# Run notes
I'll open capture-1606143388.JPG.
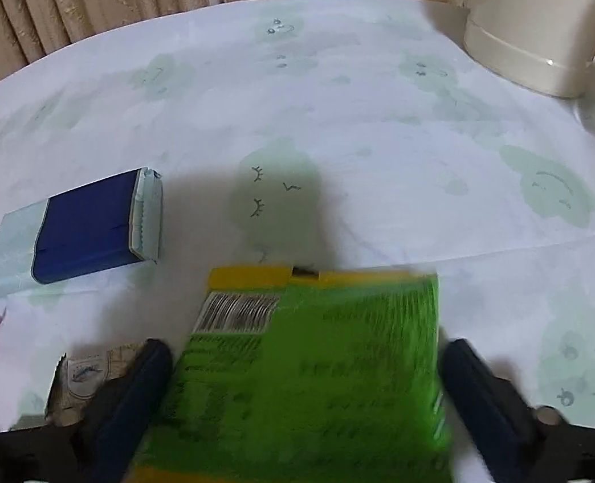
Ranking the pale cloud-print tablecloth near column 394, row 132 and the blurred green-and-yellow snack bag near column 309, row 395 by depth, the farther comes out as the pale cloud-print tablecloth.
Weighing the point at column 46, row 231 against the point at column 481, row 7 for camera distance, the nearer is the point at column 46, row 231.
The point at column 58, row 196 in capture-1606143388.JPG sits 16.3 centimeters from the camera.
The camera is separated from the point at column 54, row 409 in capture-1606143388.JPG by 9.6 centimeters.
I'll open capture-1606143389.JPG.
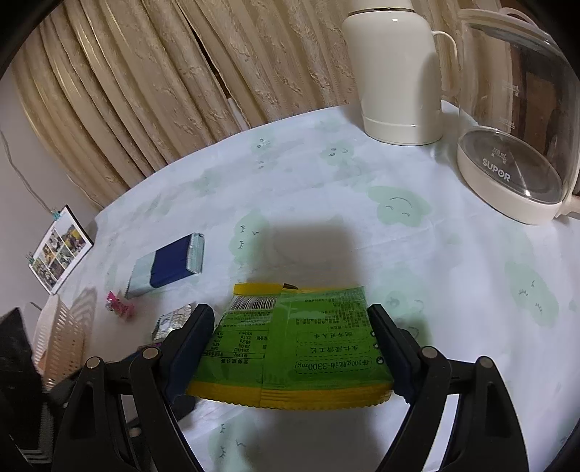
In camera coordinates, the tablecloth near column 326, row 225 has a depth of 20.2 centimeters.
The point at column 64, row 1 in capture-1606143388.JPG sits 50.8 centimeters from the camera.
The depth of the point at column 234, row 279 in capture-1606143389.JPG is 19.9 centimeters.
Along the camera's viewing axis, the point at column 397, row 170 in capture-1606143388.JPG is 17.0 centimeters out.
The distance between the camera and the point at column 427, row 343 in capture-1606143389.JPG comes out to 11.2 centimeters.
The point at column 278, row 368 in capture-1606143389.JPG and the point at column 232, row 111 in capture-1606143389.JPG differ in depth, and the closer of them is the point at column 278, row 368 in capture-1606143389.JPG.
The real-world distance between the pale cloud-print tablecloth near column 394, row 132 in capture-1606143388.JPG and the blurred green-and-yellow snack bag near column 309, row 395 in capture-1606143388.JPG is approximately 15.0 centimeters.
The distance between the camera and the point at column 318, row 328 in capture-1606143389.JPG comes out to 10.1 centimeters.
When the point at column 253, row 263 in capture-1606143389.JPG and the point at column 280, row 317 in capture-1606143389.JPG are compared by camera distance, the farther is the point at column 253, row 263 in capture-1606143389.JPG.
